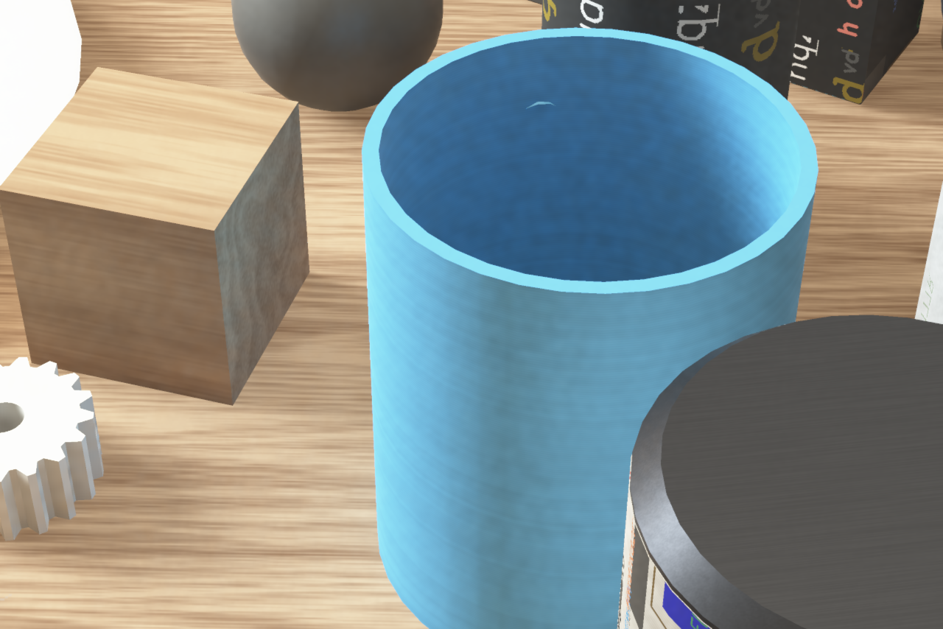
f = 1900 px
The block at pixel 159,233 or the mug at pixel 549,360, which one's closer?
Answer:
mug
Which of the spot at 443,15 and the spot at 698,624 is at the greater distance from the camera?
Answer:
spot at 443,15
Estimate the true distance between the block at pixel 159,233 and the mug at pixel 549,360. Use metres. Leave out the unit.
Answer:
0.119
